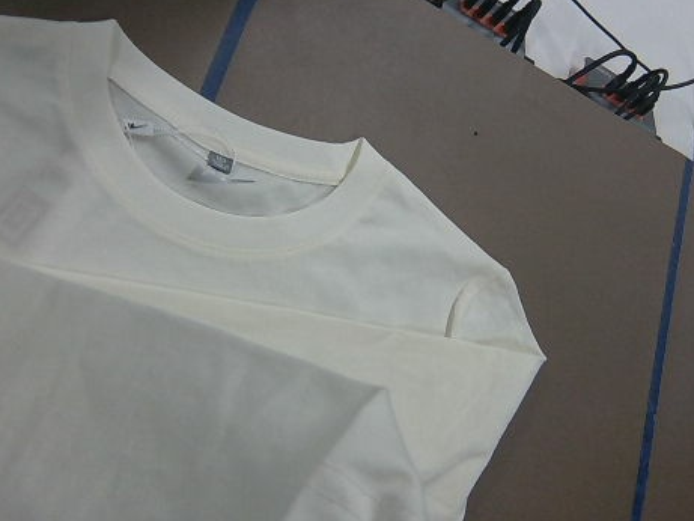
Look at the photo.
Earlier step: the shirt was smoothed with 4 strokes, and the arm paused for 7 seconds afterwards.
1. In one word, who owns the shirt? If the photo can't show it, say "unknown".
Unknown
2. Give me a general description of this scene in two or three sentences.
A white shirt lies partly folded on a brown surface marked with blue lines. Its neckline is toward the top of the view, with a small label inside. Some black cables and orange parts can be seen in the upper right corner.
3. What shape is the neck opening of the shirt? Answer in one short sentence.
The neck opening is a rounded, curved shape.
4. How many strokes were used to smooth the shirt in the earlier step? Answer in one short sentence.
The shirt was smoothed with 4 strokes.
5. Okay, the collar located at (237, 225) versus the spot located at (372, 505): which one's closer to the camera?
The spot located at (372, 505).
